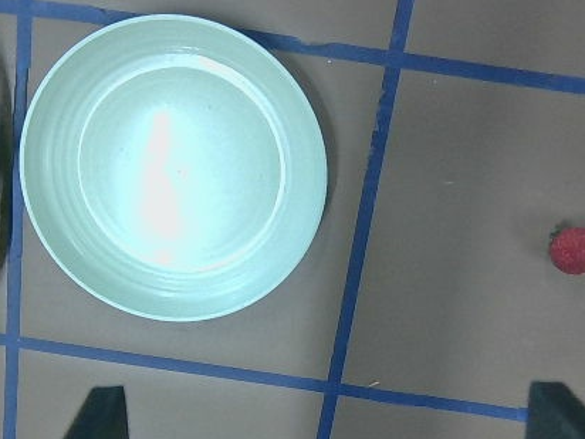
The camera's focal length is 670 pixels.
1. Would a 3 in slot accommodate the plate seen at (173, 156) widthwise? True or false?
false
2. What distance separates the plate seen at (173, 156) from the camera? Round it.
17 in
